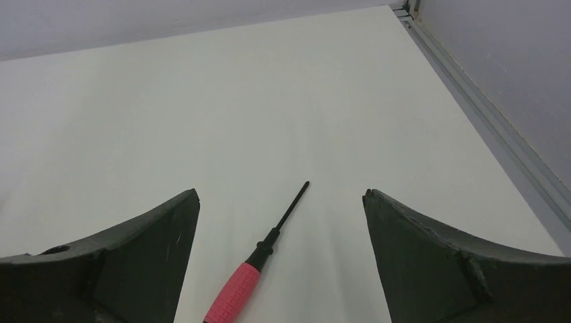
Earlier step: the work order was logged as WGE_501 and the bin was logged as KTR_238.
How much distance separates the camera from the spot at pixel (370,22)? Approximately 52.2 cm.
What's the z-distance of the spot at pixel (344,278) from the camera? I'd estimate 24.9 cm.
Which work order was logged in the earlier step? WGE_501
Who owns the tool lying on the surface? I can't tell who owns it from the photo.
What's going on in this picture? A screwdriver with a red handle and a dark shaft lies on a plain pale surface, with two dark gripper fingers at the bottom corners of the view.
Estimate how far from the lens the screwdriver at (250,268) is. It's 24.6 cm away.
